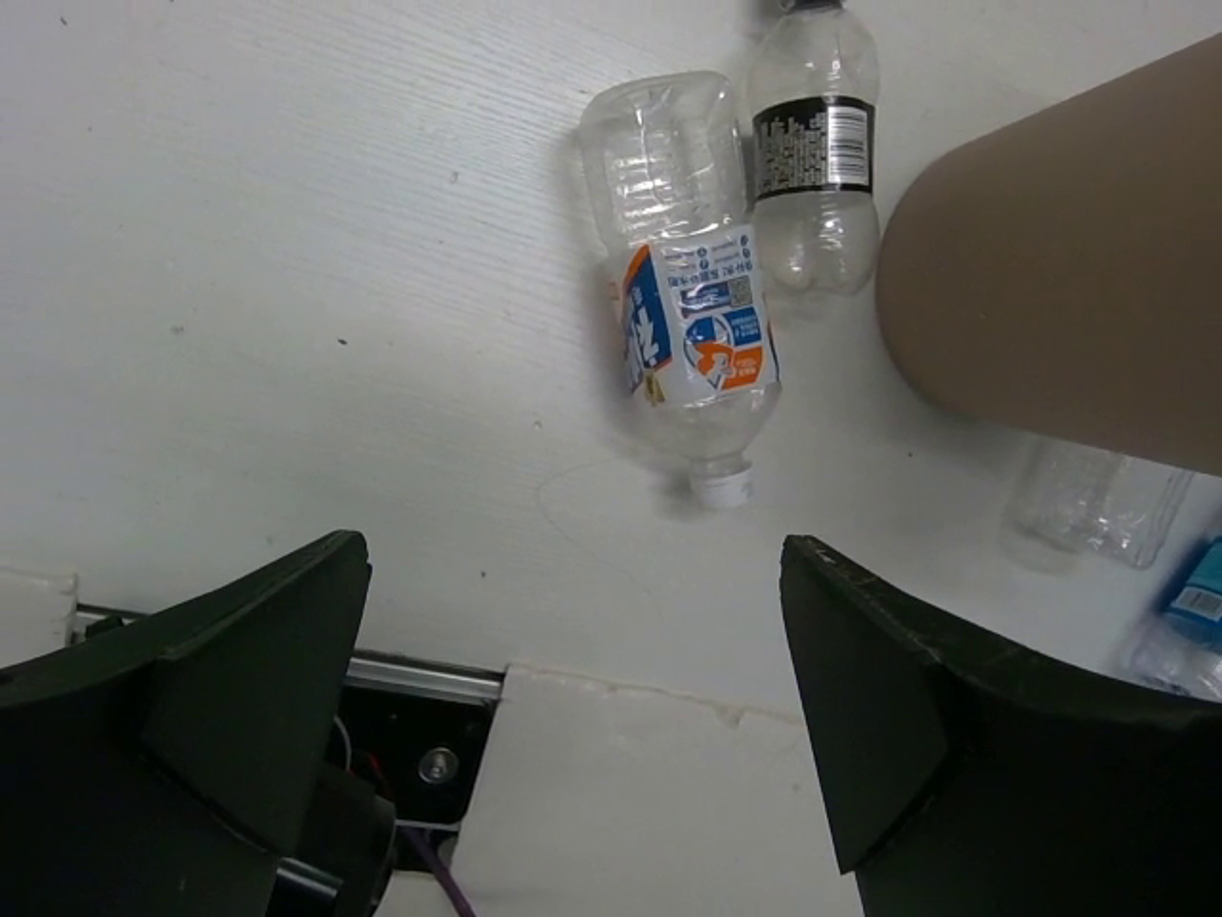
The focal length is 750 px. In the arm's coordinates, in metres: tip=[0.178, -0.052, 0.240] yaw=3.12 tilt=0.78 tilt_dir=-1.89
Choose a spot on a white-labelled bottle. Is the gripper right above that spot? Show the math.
White-labelled bottle: at (692, 325)
Where the gripper would land: (458, 430)
Offset right in the image ≈ 0.095 m
Offset up in the image ≈ 0.050 m
Image right, in the arm's axes = (cos(yaw), sin(yaw)) = (cos(3.12), sin(3.12)) = (-1.000, 0.022)
Image up, in the arm's axes = (-sin(yaw), cos(yaw)) = (-0.022, -1.000)
Move = offset right * image right + offset up * image up = 0.095 * (-1.000, 0.022) + 0.050 * (-0.022, -1.000) = (-0.096, -0.048) m
New position = tip + move = (0.178, -0.052) + (-0.096, -0.048) = (0.082, -0.100) m
Distance to move = sqrt((-0.096)^2 + (-0.048)^2) = 0.107 m
Lined up (within 0.02 m)? 0.107 >= 0.02, so no
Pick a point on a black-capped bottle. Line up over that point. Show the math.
Black-capped bottle: at (816, 155)
Where the gripper would land: (458, 430)
Offset right in the image ≈ 0.154 m
Offset up in the image ≈ 0.125 m
Image right, in the arm's axes = (cos(yaw), sin(yaw)) = (cos(3.12), sin(3.12)) = (-1.000, 0.022)
Image up, in the arm's axes = (-sin(yaw), cos(yaw)) = (-0.022, -1.000)
Move = offset right * image right + offset up * image up = 0.154 * (-1.000, 0.022) + 0.125 * (-0.022, -1.000) = (-0.157, -0.122) m
New position = tip + move = (0.178, -0.052) + (-0.157, -0.122) = (0.021, -0.174) m
Distance to move = sqrt((-0.157)^2 + (-0.122)^2) = 0.199 m
Lined up to begin with (within 0.02 m)? 0.199 >= 0.02, so no
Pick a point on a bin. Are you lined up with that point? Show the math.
Bin: at (1070, 287)
Where the gripper would land: (458, 430)
Offset right in the image ≈ 0.217 m
Offset up in the image ≈ 0.064 m
Image right, in the arm's axes = (cos(yaw), sin(yaw)) = (cos(3.12), sin(3.12)) = (-1.000, 0.022)
Image up, in the arm's axes = (-sin(yaw), cos(yaw)) = (-0.022, -1.000)
Move = offset right * image right + offset up * image up = 0.217 * (-1.000, 0.022) + 0.064 * (-0.022, -1.000) = (-0.218, -0.059) m
New position = tip + move = (0.178, -0.052) + (-0.218, -0.059) = (-0.040, -0.111) m
Distance to move = sqrt((-0.218)^2 + (-0.059)^2) = 0.226 m
Lined up (within 0.02 m)? 0.226 >= 0.02, so no
